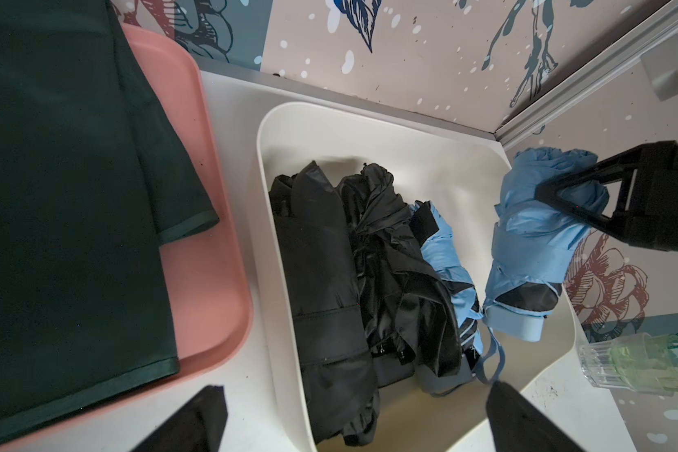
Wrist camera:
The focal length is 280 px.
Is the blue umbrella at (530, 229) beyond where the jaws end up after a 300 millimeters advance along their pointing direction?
no
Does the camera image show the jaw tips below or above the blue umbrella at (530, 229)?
below
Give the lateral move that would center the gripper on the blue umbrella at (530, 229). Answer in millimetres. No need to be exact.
right 155 millimeters
